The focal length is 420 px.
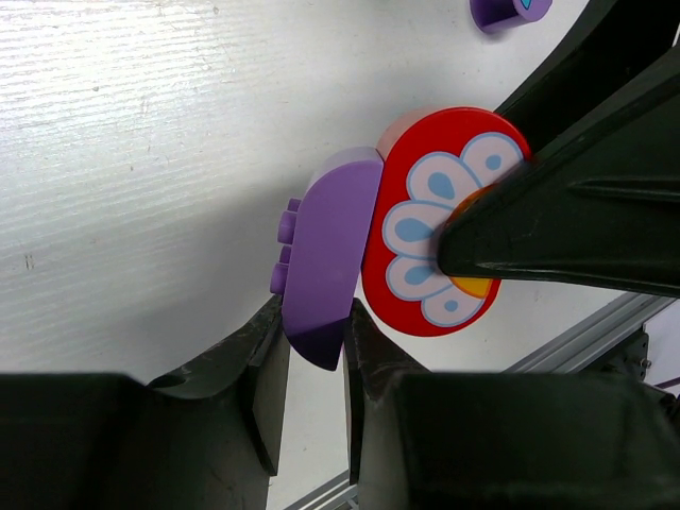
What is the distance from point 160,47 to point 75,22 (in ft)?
0.106

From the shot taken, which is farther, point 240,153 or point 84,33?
point 240,153

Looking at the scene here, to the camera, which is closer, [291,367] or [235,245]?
[235,245]

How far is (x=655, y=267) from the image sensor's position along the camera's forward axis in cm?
10.3

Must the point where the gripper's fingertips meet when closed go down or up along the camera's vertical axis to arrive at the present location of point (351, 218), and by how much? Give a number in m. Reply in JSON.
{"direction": "up", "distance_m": 0.027}

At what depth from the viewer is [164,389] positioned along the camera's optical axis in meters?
0.067

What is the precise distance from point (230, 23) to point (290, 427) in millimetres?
228

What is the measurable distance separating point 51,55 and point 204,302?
125 mm

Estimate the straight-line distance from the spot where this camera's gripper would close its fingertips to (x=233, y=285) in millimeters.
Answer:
88

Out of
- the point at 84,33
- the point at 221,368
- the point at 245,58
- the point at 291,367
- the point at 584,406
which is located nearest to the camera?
the point at 584,406

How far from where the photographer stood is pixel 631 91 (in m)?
0.090

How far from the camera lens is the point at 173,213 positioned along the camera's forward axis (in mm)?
201

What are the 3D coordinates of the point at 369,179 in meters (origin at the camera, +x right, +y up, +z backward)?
(0.009, 0.020, -0.106)

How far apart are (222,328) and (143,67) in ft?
0.432

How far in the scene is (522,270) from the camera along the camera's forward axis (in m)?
0.107

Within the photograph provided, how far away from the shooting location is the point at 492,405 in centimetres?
3.2

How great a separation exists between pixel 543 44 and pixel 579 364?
1.013 feet

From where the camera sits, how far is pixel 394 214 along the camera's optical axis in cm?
10.8

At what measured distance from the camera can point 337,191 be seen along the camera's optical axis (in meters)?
0.108

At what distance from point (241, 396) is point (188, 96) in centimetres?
16.3

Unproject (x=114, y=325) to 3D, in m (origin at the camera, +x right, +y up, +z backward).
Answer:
(-0.104, -0.032, -0.198)

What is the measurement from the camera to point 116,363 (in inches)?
7.95

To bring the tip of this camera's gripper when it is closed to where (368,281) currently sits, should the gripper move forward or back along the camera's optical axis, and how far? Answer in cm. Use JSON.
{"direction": "back", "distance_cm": 3.4}

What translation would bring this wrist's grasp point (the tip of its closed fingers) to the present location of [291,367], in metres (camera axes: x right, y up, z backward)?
(-0.019, -0.049, -0.103)

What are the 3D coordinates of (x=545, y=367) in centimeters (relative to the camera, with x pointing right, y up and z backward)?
(20.3, -10.3, -39.4)

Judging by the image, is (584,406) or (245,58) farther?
(245,58)

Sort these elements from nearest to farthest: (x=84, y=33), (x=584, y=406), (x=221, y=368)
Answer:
1. (x=584, y=406)
2. (x=221, y=368)
3. (x=84, y=33)
